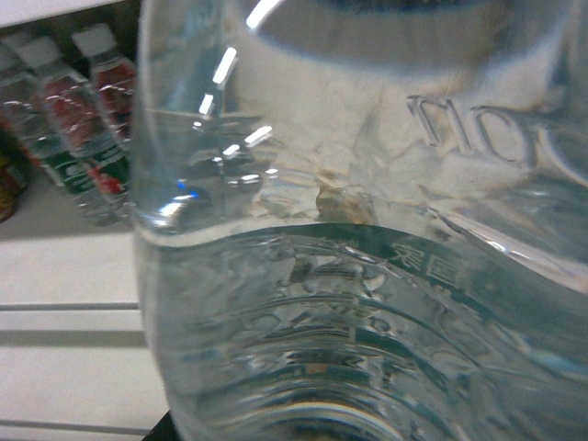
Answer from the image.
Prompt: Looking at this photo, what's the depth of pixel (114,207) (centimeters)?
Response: 45.1 centimeters.

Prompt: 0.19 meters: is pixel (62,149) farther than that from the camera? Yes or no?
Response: Yes.

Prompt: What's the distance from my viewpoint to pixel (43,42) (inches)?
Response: 13.3 inches.

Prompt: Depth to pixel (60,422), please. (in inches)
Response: 22.7 inches.

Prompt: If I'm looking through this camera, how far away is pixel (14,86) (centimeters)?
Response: 38.2 centimeters.

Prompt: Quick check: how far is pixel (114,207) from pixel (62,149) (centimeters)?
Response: 8.4 centimeters.

